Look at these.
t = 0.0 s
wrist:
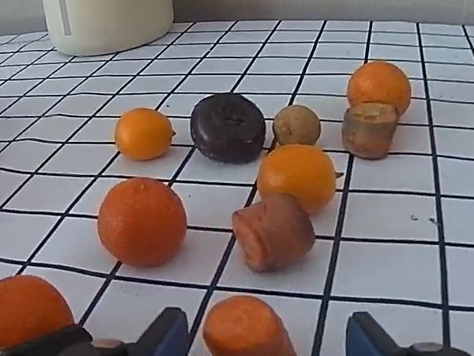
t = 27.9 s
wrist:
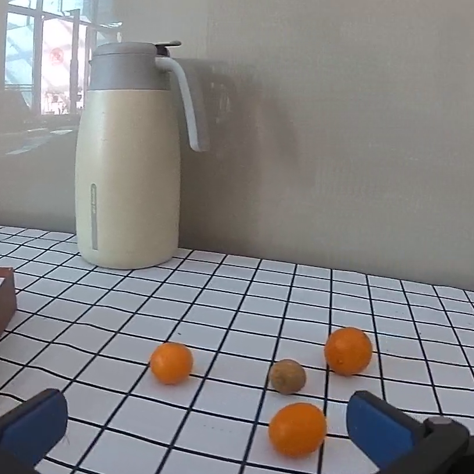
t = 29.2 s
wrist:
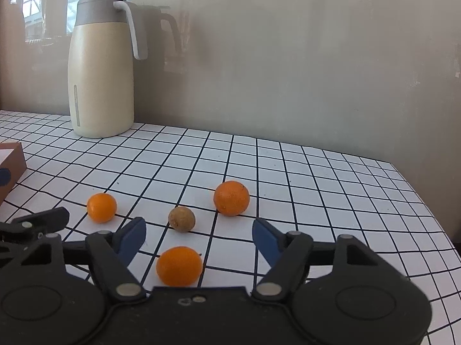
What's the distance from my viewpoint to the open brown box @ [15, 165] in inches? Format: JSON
{"answer_in": 10.8}
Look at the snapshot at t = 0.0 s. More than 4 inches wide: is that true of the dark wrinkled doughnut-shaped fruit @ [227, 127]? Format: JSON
{"answer": false}
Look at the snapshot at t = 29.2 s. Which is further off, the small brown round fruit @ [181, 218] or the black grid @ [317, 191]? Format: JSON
{"answer": "black grid"}
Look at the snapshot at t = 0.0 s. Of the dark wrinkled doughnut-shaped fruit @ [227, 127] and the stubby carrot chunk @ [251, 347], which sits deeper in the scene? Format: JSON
{"answer": "dark wrinkled doughnut-shaped fruit"}
